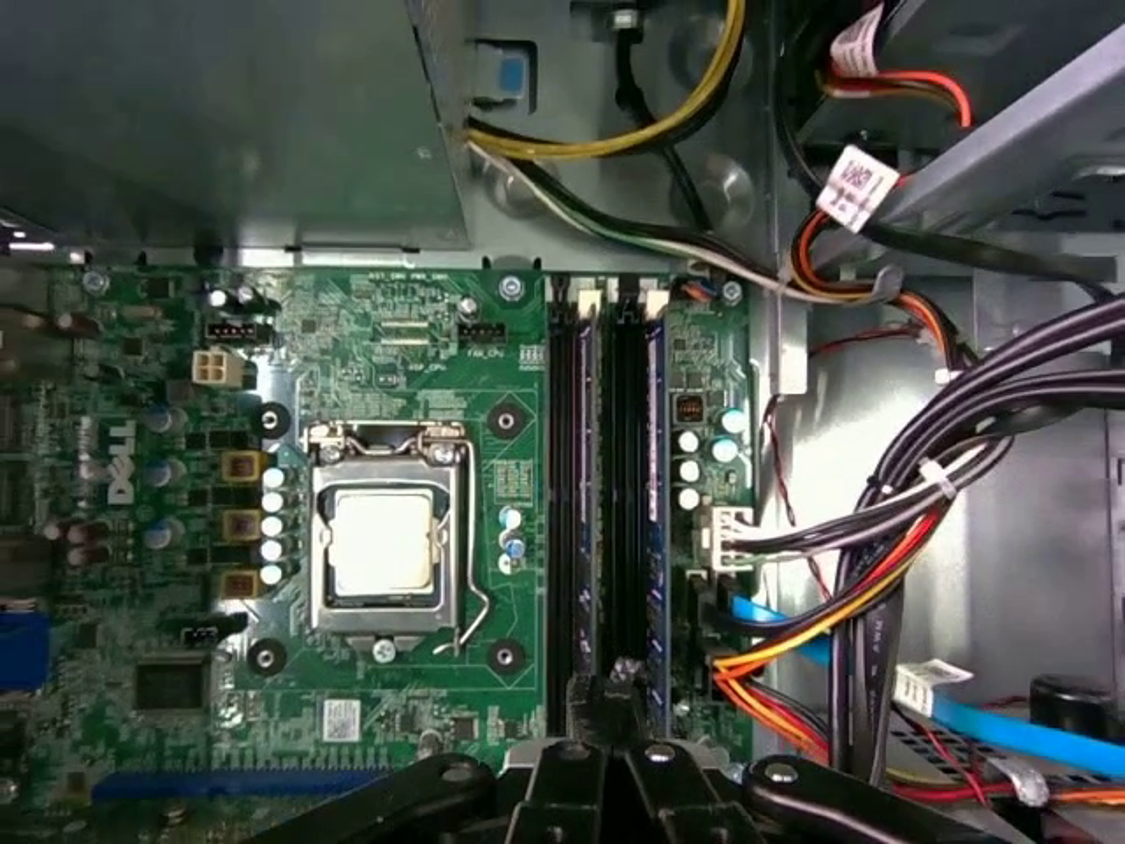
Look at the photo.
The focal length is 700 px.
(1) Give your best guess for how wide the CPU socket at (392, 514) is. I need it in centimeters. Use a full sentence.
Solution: Edge to edge, the CPU socket at (392, 514) spans 4.6 cm.
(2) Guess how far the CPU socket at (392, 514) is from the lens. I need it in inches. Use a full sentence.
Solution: The distance from the camera to the CPU socket at (392, 514) is 8.5 in.
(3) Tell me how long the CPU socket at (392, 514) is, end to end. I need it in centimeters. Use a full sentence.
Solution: The true length of the CPU socket at (392, 514), not its pixel size, is 6.5 cm.
